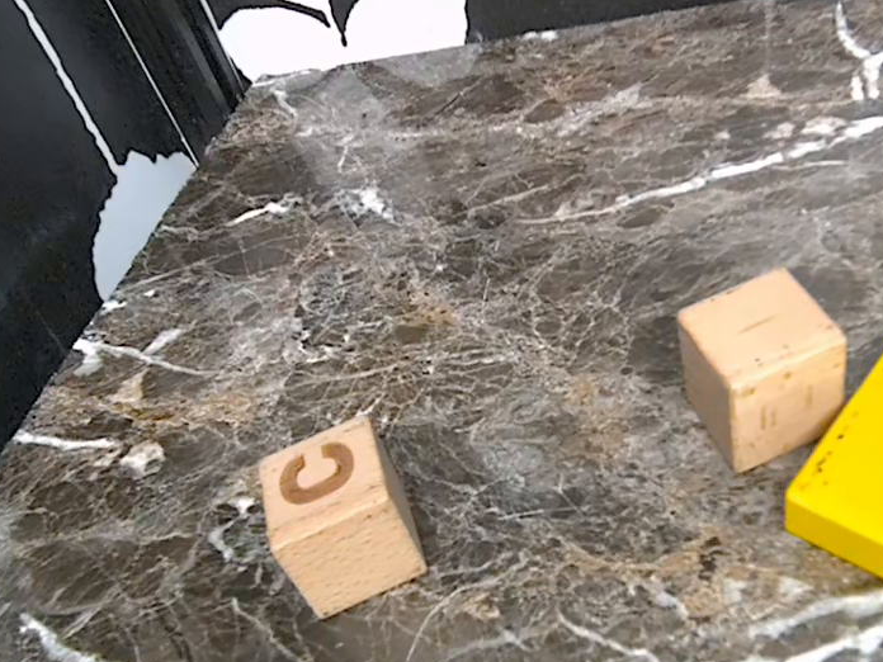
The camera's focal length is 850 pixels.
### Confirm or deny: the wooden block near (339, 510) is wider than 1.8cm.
Yes

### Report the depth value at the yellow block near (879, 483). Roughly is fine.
18cm

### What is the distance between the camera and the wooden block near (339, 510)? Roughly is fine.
19cm

